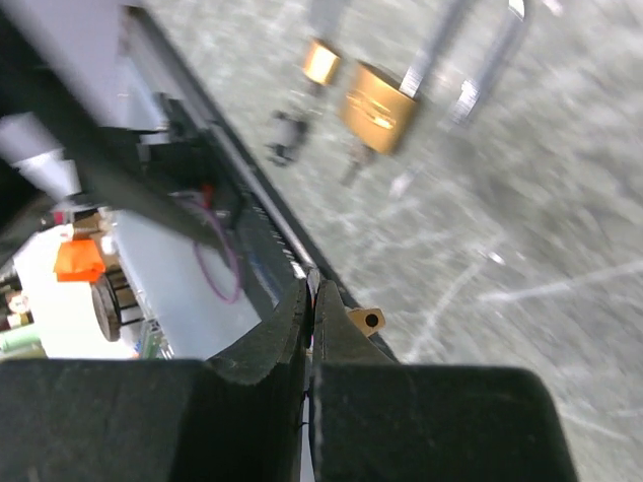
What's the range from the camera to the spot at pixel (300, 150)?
Close to 377 mm.
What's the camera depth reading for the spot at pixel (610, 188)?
199 mm, roughly.
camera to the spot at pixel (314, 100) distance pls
Around 347 mm.
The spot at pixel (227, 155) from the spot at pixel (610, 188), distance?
It's about 393 mm.
